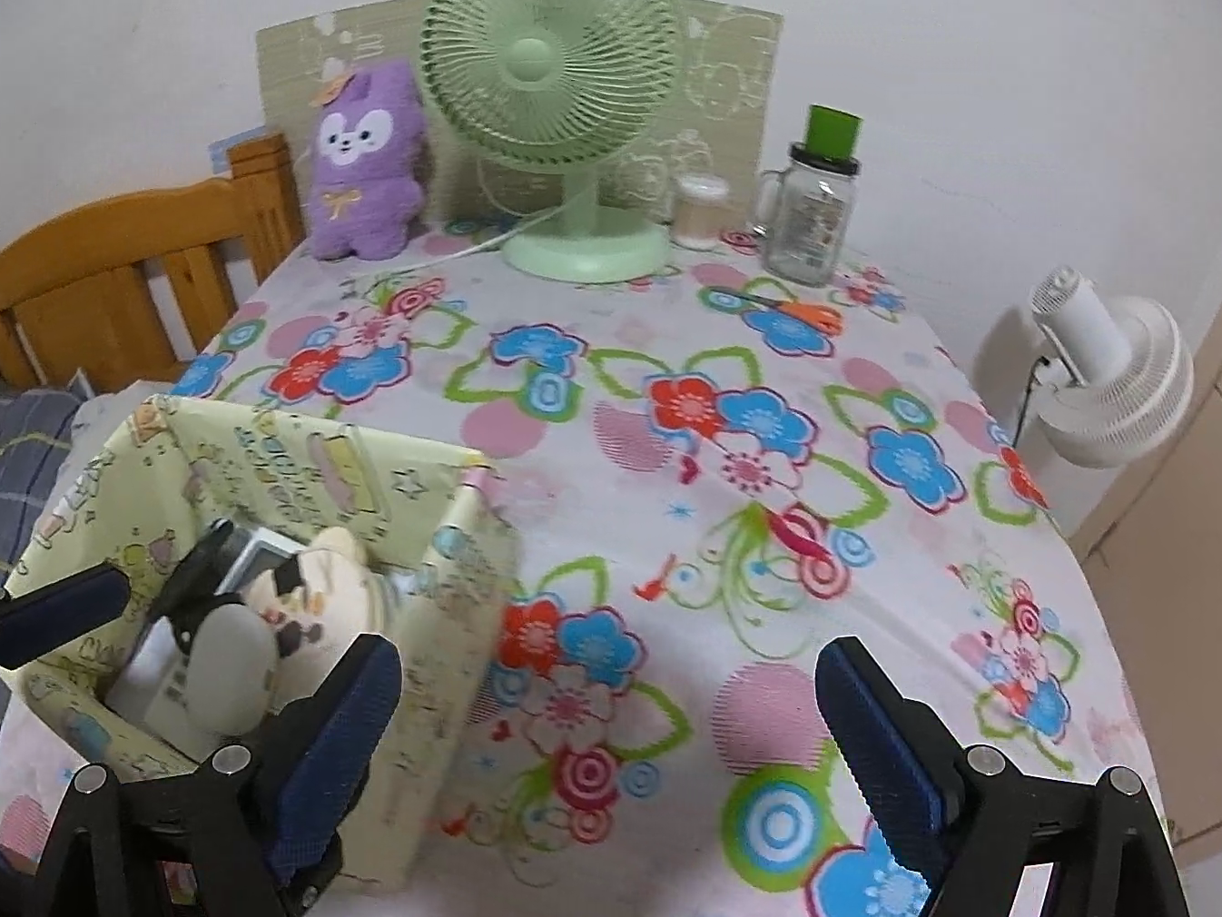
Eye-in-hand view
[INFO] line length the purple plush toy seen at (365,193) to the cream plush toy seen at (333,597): 460 millimetres
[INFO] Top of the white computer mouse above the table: 55 millimetres
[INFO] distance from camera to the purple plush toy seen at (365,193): 471 millimetres
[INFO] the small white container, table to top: 72 millimetres
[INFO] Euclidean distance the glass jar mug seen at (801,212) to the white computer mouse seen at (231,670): 567 millimetres
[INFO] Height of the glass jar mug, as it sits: 126 millimetres
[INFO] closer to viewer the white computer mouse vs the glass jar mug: The white computer mouse
